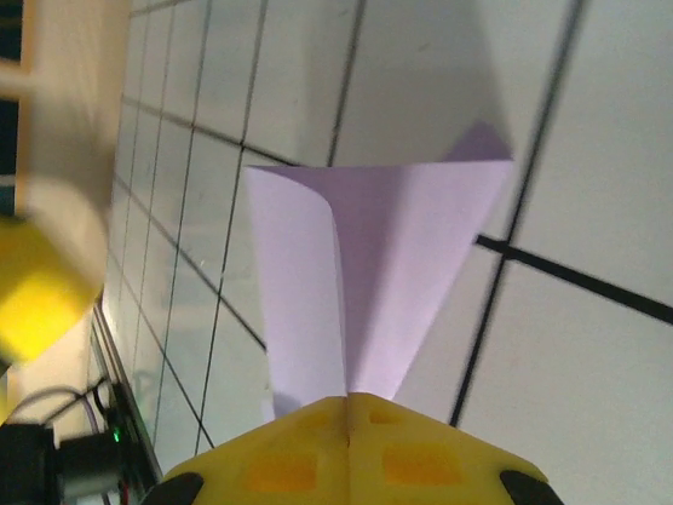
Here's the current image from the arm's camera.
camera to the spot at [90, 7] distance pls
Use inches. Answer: Approx. 24.4 inches
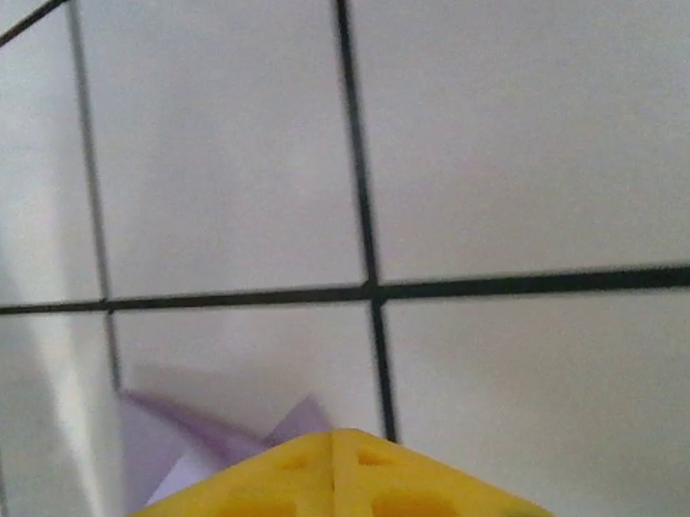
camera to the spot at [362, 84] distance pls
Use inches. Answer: Approx. 4.5 inches
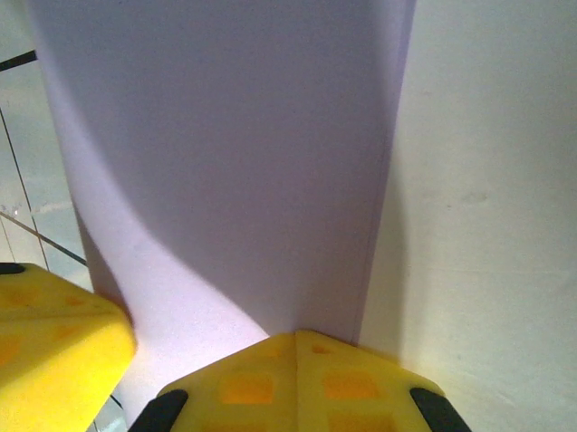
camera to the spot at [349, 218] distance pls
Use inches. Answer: Approx. 2.9 inches
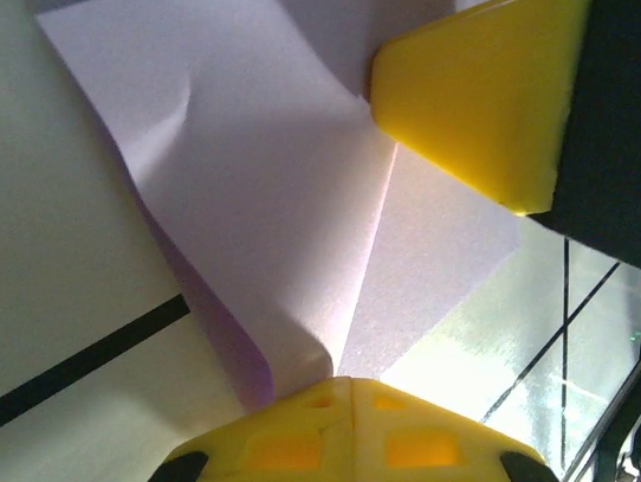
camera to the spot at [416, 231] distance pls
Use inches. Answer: Approx. 4.4 inches
